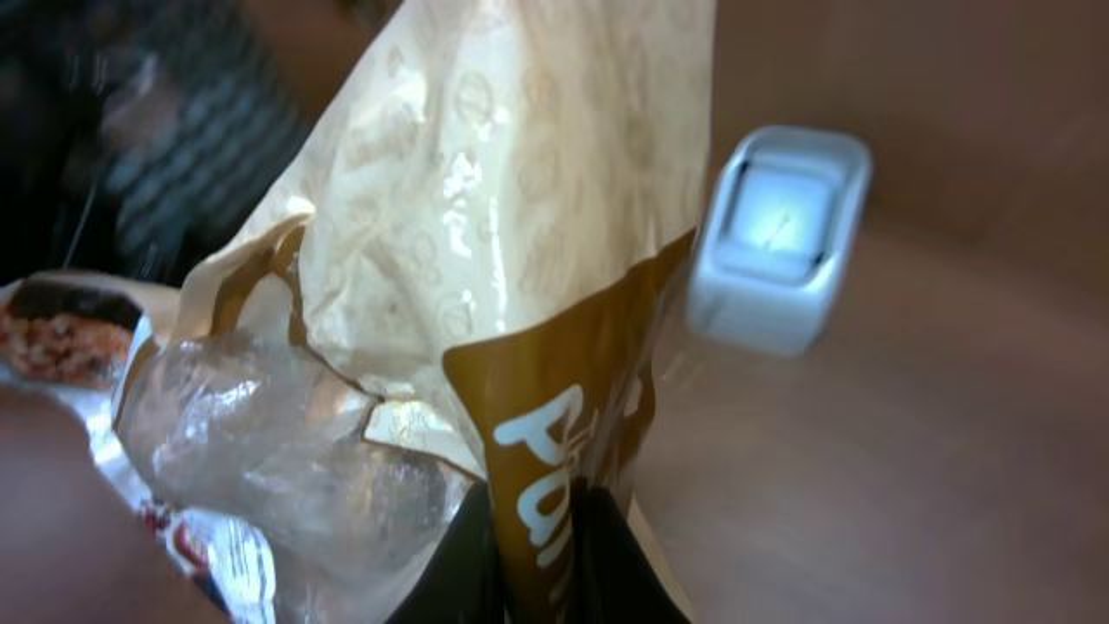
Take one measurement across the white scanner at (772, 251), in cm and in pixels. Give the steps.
Physical span ≈ 15.8 cm
Opposite edges: (746, 346), (807, 129)
Span in pixels = √((807 − 746)² + (346 − 129)²) = 225 px
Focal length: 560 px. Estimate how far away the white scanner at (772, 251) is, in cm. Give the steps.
Distance = focal length × physical span ÷ span in pixels = 560 × 15.8 ÷ 225 = 39.3 cm
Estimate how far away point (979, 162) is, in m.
0.364
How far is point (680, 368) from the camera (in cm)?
42.0
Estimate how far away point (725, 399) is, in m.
0.402
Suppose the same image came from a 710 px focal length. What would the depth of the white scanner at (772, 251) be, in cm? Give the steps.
Distance = focal length × physical span ÷ span in pixels = 710 × 15.8 ÷ 225 = 49.9 cm
